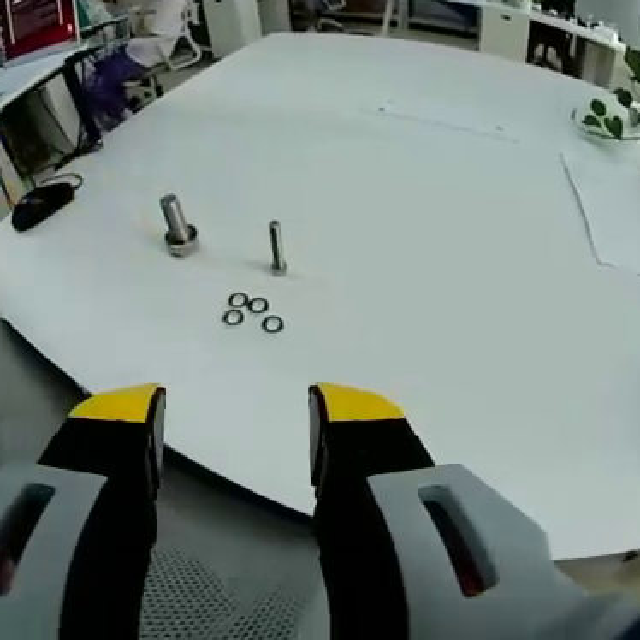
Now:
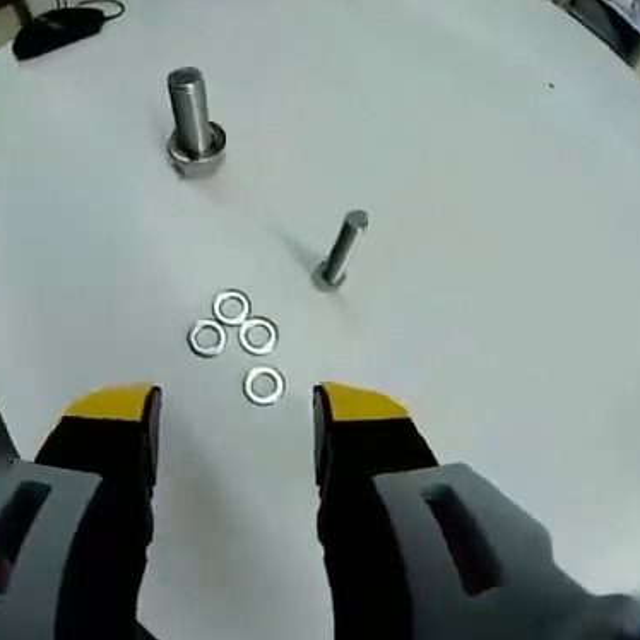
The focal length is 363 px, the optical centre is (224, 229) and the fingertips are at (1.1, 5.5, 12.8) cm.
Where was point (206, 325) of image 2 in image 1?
[229, 310]
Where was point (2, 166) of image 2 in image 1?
[54, 294]
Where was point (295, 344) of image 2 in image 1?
[278, 301]
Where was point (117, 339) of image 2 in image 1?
[183, 339]
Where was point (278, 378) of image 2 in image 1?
[279, 317]
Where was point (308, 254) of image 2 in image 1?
[262, 263]
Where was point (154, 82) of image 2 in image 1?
[135, 213]
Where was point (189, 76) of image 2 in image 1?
[170, 198]
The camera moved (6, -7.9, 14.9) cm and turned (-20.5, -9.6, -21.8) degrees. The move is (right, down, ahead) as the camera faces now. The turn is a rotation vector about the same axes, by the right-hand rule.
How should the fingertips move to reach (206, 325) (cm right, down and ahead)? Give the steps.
In image 1: (229, 310)
Lens distortion: small
With the camera's turn undone = (229, 310) rotated by (20.5, 9.6, 21.8) degrees = (283, 189)
Shift in y = 189 - 325 = -136 px
Pixels from centre = 189 - 229 = -40 px
Depth = (focal length × move down - pixels from centre × move ahead) / shift = (363 × (-7.9) - (-40) × 14.9) / (-136) = (-2867.7 - (-596)) / (-136) = -2271.7 / (-136) = 16.7 cm
Right of the camera ≈ -0.8 cm
Down from the camera ≈ 4.6 cm
Offset = (right, down, depth) - fingertips = (-0.8, 4.6, 16.7) - (1.1, 5.5, 12.8) = (-1.9, -0.9, 3.9) cm
Would closing now pinch that exact spot? no
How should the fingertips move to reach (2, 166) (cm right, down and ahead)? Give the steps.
In image 1: (54, 294)
Lens distortion: too large to triangulate
Depth ≈ 24.6 cm
Right of the camera ≈ -17.6 cm
Down from the camera ≈ -4.9 cm
Offset = (right, down, depth) - fingertips = (-17.6, -4.9, 24.6) - (1.1, 5.5, 12.8) = (-18.7, -10.4, 11.8) cm
Would closing now pinch that exact spot? no
